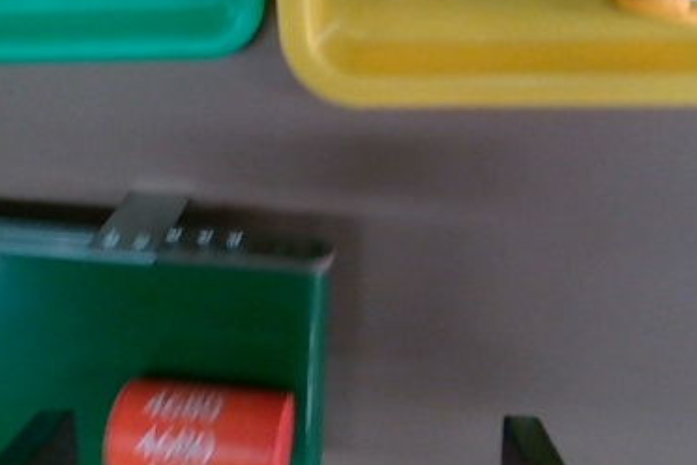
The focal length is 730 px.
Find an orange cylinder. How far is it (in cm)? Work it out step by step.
Position in the image: (186, 437)
Edges: (107, 429), (292, 447)
Apparent span = √((292 − 107)² + (447 − 429)²) = 186 px
Real span ≈ 9.1 cm
Distance from the camera = focal length × real span ÷ apparent span = 730 × 9.1 ÷ 186 = 35.7 cm
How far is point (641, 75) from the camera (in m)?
0.336
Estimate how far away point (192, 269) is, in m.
0.339
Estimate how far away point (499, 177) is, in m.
0.382
